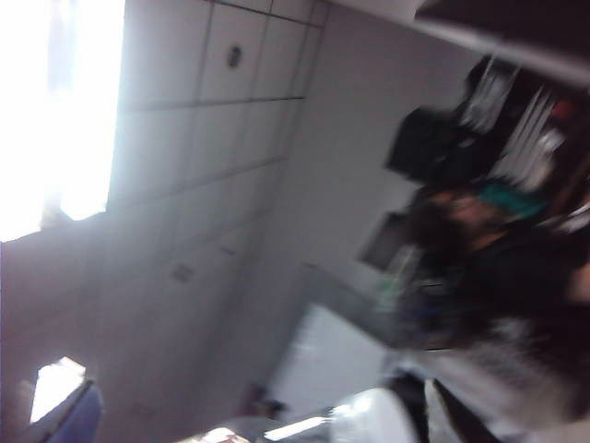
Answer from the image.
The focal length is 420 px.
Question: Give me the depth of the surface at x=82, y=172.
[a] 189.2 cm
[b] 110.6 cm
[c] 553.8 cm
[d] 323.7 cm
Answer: a

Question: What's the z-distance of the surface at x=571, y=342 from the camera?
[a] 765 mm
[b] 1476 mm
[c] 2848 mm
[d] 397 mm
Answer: b

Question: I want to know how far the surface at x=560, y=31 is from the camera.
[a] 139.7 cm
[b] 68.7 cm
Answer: b

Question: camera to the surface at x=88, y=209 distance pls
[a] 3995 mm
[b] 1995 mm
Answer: b

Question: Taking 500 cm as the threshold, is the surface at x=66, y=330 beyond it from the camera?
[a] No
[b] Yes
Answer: a

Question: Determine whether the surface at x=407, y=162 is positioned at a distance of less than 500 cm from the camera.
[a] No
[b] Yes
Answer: b

